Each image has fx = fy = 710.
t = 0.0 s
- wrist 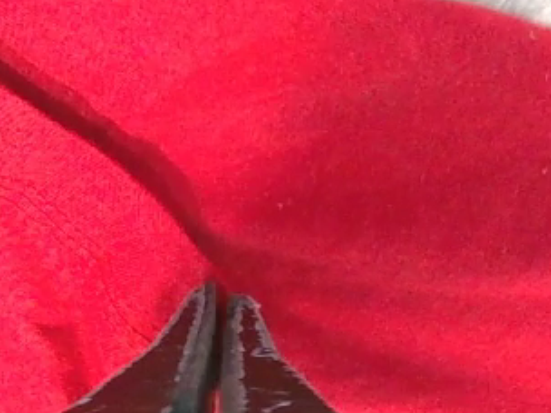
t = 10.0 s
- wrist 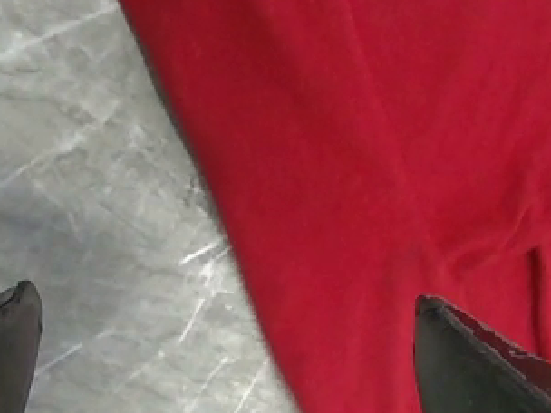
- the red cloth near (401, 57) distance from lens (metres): 0.304
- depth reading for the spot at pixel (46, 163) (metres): 0.239
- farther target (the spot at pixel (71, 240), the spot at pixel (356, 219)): spot at pixel (356, 219)
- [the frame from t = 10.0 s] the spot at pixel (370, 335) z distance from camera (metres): 0.336
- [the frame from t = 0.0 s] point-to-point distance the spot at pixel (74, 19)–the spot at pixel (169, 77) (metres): 0.021
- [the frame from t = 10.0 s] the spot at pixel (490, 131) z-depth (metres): 0.342
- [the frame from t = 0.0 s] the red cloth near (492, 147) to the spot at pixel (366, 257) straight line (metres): 0.036
